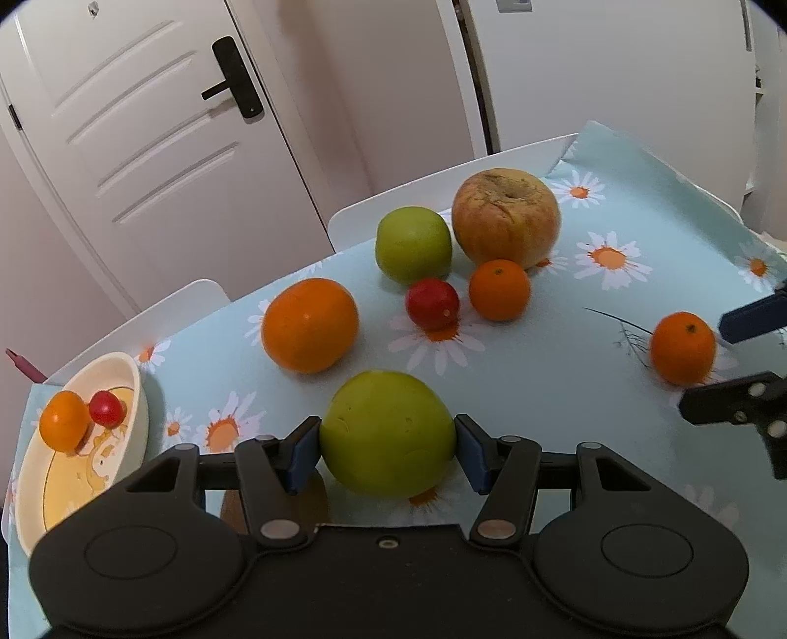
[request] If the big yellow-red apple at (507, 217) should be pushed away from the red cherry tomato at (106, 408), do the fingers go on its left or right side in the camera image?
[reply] left
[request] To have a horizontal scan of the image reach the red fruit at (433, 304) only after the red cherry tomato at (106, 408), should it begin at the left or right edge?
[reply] left
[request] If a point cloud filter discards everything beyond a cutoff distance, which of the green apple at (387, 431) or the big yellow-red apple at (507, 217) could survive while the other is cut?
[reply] the green apple
